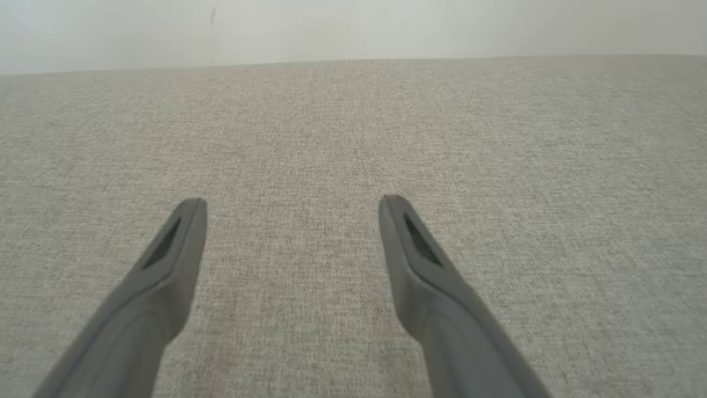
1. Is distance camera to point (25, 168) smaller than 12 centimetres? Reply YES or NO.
NO
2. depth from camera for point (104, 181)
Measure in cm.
18.2 centimetres
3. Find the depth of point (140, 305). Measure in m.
0.075 metres
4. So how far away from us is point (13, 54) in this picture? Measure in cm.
45.3 centimetres
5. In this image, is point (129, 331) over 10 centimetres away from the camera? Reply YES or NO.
NO
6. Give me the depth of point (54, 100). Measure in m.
0.256 metres
